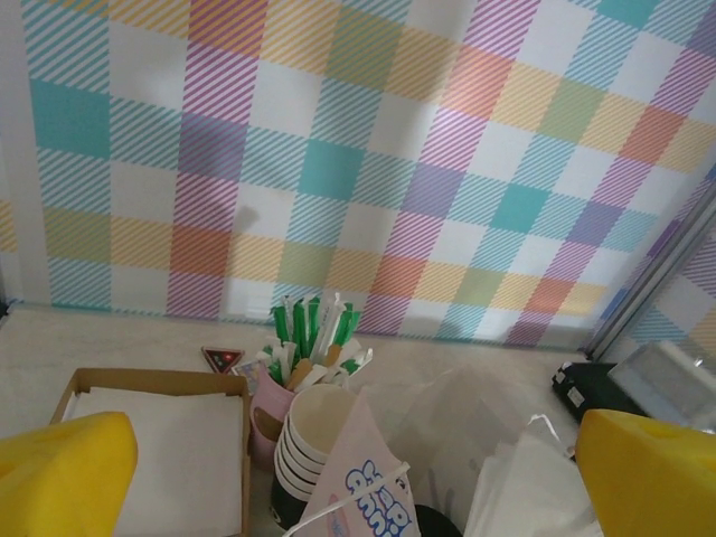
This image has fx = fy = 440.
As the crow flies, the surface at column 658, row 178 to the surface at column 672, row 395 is 31.2 inches.
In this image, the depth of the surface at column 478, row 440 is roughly 14.9 inches.
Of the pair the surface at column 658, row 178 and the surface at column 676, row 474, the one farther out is the surface at column 658, row 178.
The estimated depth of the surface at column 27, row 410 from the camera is 21.3 inches.
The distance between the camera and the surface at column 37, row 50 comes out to 20.3 inches.
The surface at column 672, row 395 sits 6.9 inches from the camera.
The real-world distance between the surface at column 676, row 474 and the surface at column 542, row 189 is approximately 30.5 inches.
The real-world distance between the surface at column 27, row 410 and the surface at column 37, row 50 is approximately 17.2 inches.
